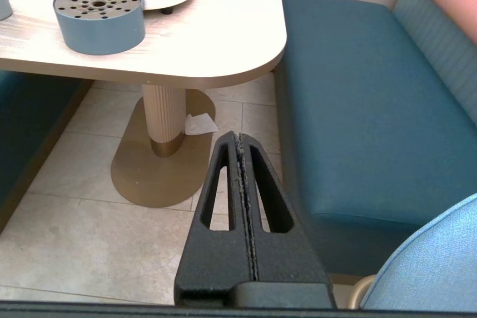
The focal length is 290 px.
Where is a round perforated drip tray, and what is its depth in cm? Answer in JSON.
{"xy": [102, 5], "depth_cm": 40.7}
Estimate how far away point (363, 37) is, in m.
1.067
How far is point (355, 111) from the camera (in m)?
0.795
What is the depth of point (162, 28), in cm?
45.9
